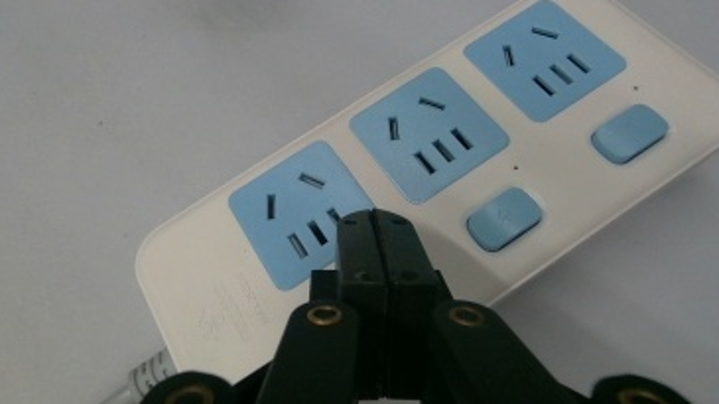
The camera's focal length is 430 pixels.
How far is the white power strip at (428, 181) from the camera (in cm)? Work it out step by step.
Real size ≈ 6.9 cm
Edge pixels: (371, 92), (501, 297)
Size in pixels = √((501 − 371)² + (297 − 92)²) = 243 px
Depth = focal length × real size / size in pixels = 430 × 6.9 / 243 = 12.2 cm
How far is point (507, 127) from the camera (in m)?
0.119
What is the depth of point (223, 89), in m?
0.174
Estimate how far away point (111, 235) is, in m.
0.158
